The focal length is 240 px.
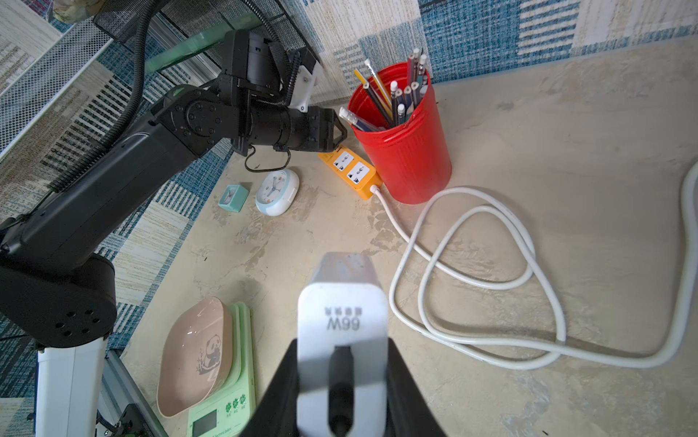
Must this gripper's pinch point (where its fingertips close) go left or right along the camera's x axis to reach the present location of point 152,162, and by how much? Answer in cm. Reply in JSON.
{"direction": "left", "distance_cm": 21.3}

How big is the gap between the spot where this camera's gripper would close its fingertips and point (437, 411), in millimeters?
247

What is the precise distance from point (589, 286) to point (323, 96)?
622 millimetres

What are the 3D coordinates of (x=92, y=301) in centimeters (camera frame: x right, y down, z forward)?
(-27.7, 8.7, 26.9)

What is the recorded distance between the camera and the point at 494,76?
422mm

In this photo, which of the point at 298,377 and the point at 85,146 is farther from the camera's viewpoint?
the point at 85,146

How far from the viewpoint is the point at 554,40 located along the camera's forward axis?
0.380 meters

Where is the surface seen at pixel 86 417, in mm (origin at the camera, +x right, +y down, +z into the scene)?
(-341, 247, 323)

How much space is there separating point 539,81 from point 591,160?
0.152 metres

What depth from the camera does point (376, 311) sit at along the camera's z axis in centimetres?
7.5

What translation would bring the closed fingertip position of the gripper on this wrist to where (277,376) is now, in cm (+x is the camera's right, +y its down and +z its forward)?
(-2.1, -0.5, -2.0)

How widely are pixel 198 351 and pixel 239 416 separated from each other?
0.133 meters

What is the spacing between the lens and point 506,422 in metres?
0.238

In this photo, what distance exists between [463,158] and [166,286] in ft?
2.460

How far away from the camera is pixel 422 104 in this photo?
262 mm

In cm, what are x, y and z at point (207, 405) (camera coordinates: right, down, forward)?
(-22.0, 28.0, 39.1)

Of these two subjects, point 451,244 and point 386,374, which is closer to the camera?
point 386,374

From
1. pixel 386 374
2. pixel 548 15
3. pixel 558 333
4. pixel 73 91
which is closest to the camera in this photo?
pixel 386 374

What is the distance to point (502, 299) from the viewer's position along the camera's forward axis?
0.282 m

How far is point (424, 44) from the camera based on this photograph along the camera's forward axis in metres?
0.460

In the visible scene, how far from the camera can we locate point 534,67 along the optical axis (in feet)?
1.294

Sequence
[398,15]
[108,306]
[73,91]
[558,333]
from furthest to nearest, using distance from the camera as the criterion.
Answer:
1. [73,91]
2. [398,15]
3. [108,306]
4. [558,333]

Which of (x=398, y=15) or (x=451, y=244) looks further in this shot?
(x=398, y=15)

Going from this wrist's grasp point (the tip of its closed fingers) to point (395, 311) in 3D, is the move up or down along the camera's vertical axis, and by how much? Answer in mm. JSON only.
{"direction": "down", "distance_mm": 68}

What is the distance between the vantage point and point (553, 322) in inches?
9.95

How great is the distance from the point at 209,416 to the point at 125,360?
0.384 meters

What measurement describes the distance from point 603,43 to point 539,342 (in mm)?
416
